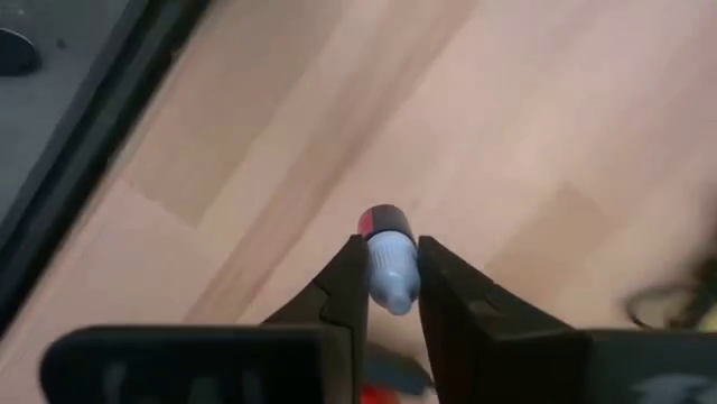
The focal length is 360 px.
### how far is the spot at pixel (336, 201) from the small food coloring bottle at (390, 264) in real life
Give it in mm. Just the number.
91

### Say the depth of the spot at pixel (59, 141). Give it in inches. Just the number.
6.5

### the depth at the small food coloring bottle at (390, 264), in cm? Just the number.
9.6

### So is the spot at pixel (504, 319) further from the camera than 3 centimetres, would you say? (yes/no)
Yes

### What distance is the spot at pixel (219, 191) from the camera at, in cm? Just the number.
17.8

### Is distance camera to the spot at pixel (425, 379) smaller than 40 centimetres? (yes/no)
Yes

